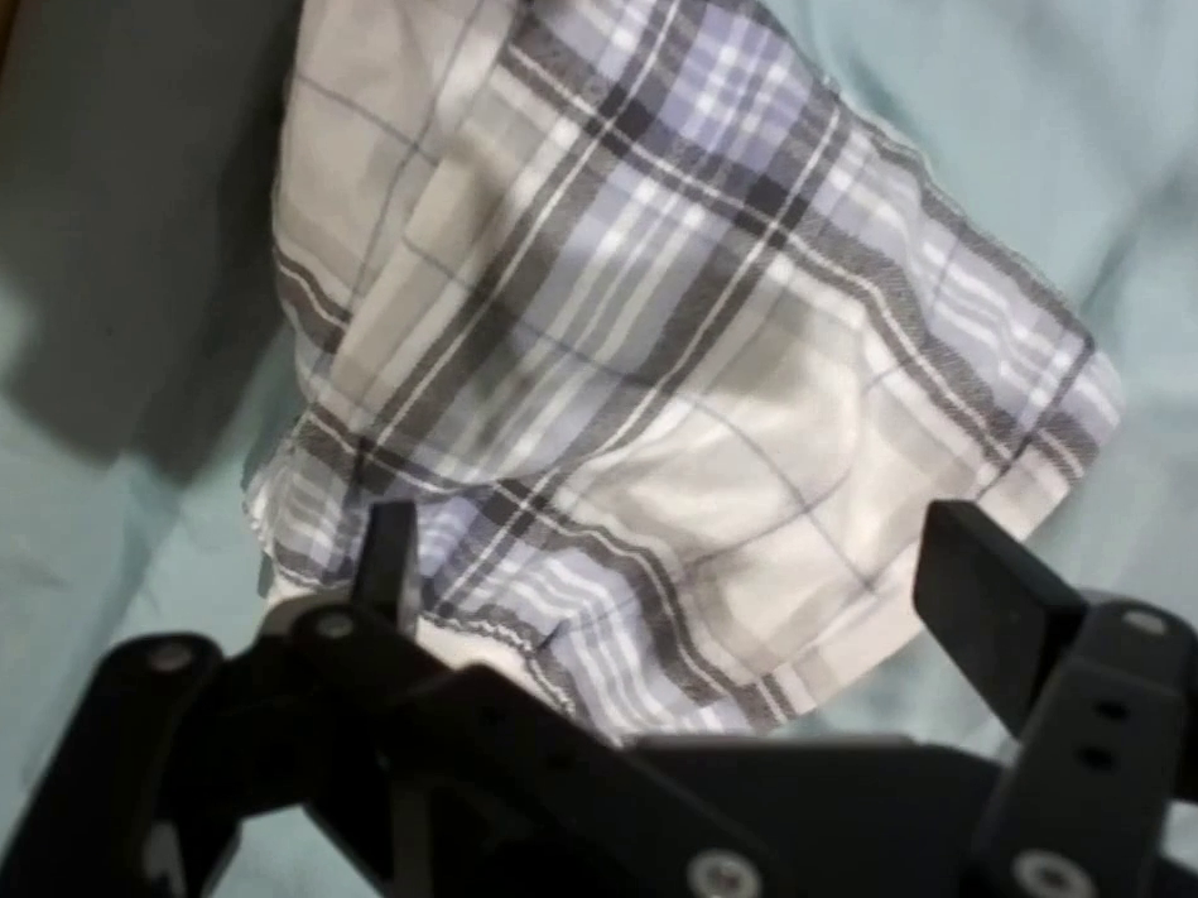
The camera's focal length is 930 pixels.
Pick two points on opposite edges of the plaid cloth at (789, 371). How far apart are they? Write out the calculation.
Actual size ≈ 23.8 cm
Endpoints: (296, 329), (1118, 400)
Size in pixels = √((1118 − 296)² + (400 − 329)²) = 825 px
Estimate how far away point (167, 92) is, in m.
0.268
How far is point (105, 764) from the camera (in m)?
0.090
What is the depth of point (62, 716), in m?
0.373
